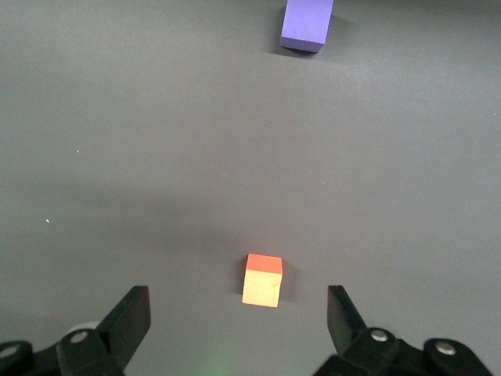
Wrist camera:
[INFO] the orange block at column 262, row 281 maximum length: 3.3 inches.
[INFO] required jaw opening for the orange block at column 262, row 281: 2.4 inches.
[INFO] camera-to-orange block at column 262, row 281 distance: 19.5 inches.
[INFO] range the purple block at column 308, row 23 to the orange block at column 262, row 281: 15.4 inches.
